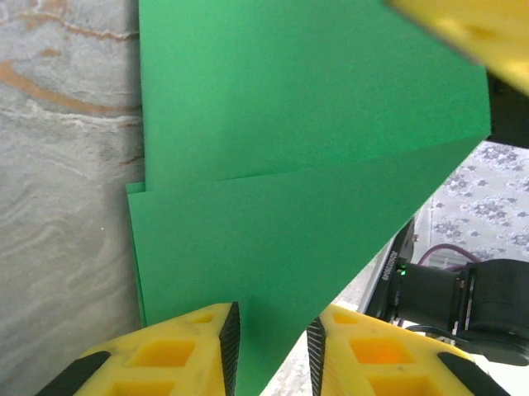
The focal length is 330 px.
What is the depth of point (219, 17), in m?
0.07
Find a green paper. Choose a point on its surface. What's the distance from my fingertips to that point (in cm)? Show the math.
Where the fingertips would meet: pixel (273, 320), depth ≈ 9.3 cm
Green paper: pixel (259, 87), depth ≈ 7.5 cm
Ahead = object depth − fingertip depth = 7.5 − 9.3 = -1.8 cm
Right of the fingertips ≈ -0.3 cm
Down from the fingertips ≈ -6.1 cm
Distance = √(ahead² + right² + down²) = √((-1.8)² + (-0.3)² + (-6.1)²) = 6.4 cm
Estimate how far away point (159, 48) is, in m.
0.08
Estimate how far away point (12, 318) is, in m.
0.07
